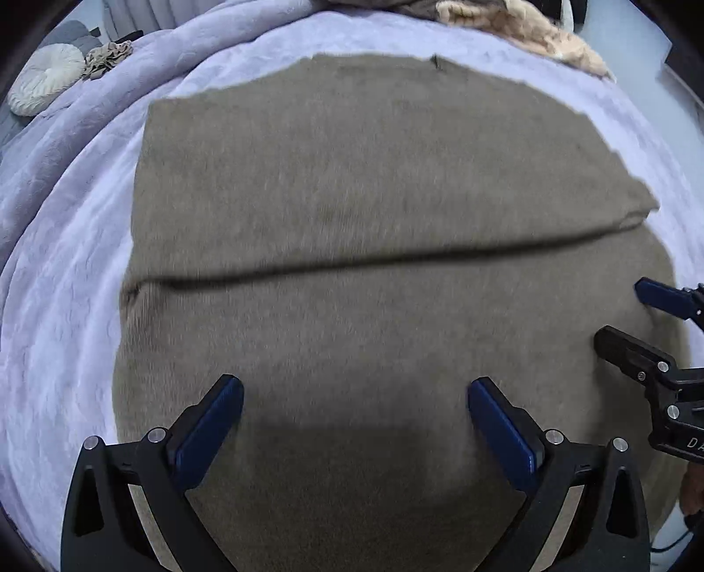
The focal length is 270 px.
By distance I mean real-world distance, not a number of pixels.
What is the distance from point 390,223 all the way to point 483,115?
0.447 feet

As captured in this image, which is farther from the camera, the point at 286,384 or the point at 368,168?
the point at 368,168

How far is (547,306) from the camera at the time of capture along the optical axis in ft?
0.336

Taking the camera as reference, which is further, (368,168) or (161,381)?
(368,168)

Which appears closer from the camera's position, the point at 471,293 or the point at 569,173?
the point at 471,293

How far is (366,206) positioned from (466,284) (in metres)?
0.055

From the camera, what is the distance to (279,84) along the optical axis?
0.509 feet

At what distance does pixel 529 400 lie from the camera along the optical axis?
0.091 metres

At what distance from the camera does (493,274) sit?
107mm

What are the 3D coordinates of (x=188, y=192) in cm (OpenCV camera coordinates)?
(-9.0, -5.8, 12.0)

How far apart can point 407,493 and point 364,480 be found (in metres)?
0.018

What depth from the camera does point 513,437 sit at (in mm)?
65

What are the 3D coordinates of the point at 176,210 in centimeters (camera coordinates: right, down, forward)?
(-9.4, -4.7, 11.6)

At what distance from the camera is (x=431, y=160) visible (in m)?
0.130

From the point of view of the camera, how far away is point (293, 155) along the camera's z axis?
5.07 inches

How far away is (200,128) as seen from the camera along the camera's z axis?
0.138 metres

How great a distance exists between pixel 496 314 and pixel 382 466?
7.6 centimetres

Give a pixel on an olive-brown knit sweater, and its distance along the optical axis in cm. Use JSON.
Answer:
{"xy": [352, 185], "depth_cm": 12.1}

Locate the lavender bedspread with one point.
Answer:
(62, 282)
